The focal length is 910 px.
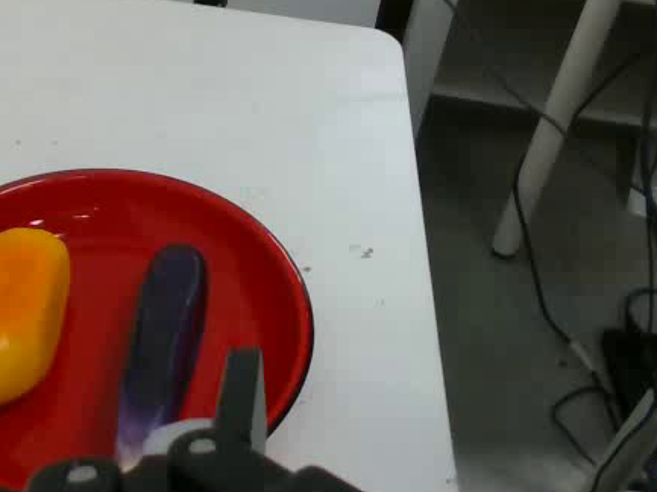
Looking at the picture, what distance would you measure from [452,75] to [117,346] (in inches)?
44.42

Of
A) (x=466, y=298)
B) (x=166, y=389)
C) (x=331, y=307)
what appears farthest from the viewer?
(x=466, y=298)

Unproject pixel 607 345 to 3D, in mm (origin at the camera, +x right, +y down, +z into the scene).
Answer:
(415, 148, 1378)

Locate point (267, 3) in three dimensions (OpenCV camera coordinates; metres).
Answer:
(-0.083, -0.331, 1.258)

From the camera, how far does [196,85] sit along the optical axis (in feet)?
2.451

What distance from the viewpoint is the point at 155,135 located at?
69.8 centimetres

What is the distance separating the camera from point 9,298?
0.503 meters

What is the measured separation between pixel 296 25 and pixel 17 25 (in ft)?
0.786

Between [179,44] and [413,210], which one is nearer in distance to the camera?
[413,210]

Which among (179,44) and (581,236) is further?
(581,236)

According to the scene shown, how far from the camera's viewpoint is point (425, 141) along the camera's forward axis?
5.512ft

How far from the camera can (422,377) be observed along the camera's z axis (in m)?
0.585

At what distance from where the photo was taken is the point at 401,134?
0.751 m

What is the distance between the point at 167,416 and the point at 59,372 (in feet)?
0.322

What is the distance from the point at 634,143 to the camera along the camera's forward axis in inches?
70.40

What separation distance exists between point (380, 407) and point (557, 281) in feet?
3.252

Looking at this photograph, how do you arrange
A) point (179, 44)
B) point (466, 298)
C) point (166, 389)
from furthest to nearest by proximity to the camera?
point (466, 298), point (179, 44), point (166, 389)

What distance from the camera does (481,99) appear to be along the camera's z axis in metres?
1.560

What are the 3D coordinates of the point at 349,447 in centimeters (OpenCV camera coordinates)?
(1.3, 11.9, 54.2)

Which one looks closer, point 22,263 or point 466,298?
point 22,263

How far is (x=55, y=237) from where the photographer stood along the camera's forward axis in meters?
0.551

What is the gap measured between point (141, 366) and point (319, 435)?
119 millimetres

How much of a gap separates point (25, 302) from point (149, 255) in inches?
4.59
